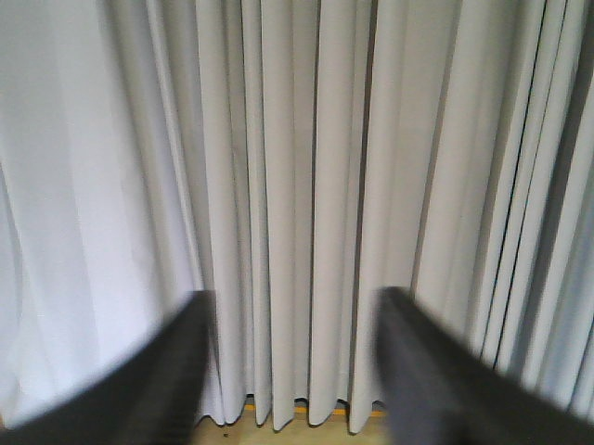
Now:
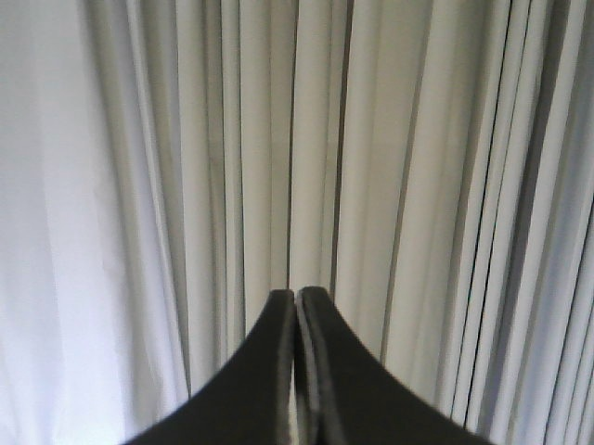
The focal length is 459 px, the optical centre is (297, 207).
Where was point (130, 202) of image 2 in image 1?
[157, 193]
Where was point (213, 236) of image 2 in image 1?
[239, 224]
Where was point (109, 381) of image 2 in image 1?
hidden
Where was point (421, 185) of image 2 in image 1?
[449, 174]
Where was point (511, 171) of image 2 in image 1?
[544, 159]
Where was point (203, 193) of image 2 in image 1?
[228, 183]
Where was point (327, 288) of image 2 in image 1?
[351, 274]
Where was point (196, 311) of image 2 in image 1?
[223, 296]
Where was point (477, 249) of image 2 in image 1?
[505, 238]
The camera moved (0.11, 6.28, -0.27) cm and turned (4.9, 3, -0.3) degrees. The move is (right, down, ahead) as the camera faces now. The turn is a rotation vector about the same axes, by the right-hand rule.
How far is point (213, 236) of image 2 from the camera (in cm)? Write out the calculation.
In image 1: (239, 224)
Lens distortion: small
With the camera's turn undone = (239, 224) rotated by (-4.9, -3, 0.3) degrees = (214, 263)
Disparity in y = 263 − 236 = 27 px
Pixels from centre = 263 − 207 = 56 px
Depth = (focal length × move down − pixels from centre × move ahead) ÷ disparity = (459 × 6.28 − 56 × (-0.27)) ÷ 27 = (2882.52 − (-15.12)) ÷ 27 = 2897.64 ÷ 27 = 107.3 cm
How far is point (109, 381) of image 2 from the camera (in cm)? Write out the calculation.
In image 1: hidden, so can't triangulate
Depth ≈ 101.7 cm
